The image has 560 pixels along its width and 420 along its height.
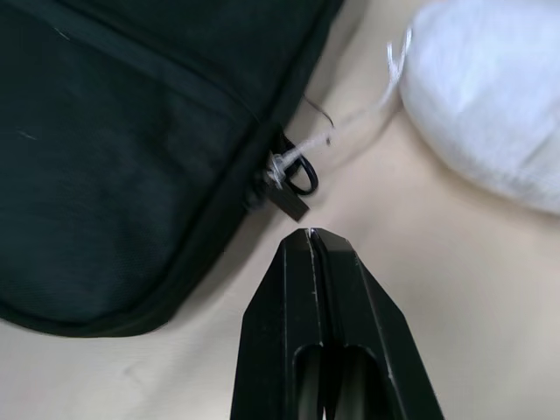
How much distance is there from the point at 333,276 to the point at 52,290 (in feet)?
0.32

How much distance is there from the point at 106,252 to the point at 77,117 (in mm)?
53

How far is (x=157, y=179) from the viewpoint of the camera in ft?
0.40

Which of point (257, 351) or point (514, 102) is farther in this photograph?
point (514, 102)

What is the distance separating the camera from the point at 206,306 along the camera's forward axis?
4.83 inches

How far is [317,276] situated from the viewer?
0.07m

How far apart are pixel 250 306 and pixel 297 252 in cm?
1.6

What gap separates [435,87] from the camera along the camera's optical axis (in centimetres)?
14.1

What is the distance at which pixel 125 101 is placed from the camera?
0.418ft

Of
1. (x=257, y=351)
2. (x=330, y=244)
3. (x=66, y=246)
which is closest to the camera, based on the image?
(x=257, y=351)

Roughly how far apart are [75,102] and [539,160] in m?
0.17

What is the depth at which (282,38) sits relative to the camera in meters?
0.14

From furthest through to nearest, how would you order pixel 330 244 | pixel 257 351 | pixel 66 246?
pixel 66 246 → pixel 330 244 → pixel 257 351

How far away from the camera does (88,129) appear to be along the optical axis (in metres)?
0.13

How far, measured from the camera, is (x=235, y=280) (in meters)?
0.13

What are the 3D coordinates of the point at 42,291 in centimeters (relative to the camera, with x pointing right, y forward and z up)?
(-7.7, 11.2, -2.7)

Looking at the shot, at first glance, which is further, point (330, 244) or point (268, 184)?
point (268, 184)

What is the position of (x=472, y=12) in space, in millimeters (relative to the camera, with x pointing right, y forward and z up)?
(84, 150, 86)

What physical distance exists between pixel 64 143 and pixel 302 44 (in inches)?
3.85

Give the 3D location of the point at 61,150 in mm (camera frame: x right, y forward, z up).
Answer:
(-78, 124, 21)

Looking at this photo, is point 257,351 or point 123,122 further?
point 123,122

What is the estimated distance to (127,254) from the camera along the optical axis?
11.5 centimetres

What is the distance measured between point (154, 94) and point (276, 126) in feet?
0.15
